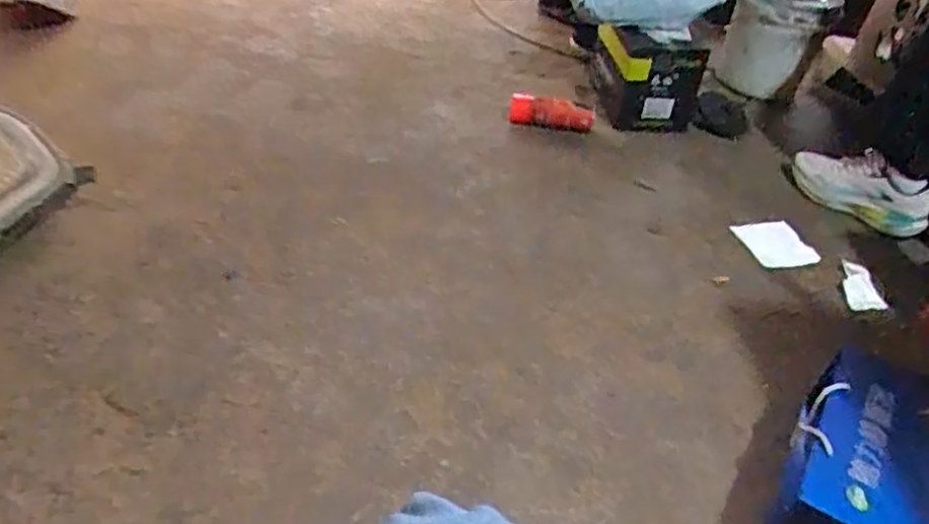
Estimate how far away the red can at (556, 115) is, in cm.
164.5
